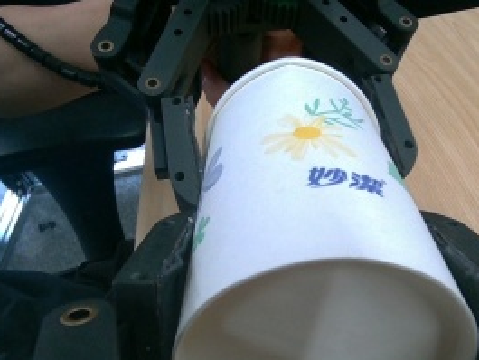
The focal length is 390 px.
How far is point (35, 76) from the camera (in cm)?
30.9
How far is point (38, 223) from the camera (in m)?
1.305
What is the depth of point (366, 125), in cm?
9.7
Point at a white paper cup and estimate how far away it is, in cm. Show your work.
Position in the image: (326, 341)
Opposite edges: (194, 246), (434, 246)
Size in the image = 434 - 194 = 240 px
Actual size ≈ 4.5 cm
Distance = focal length · actual size / size in the image = 390 · 4.5 / 240 = 7.3 cm
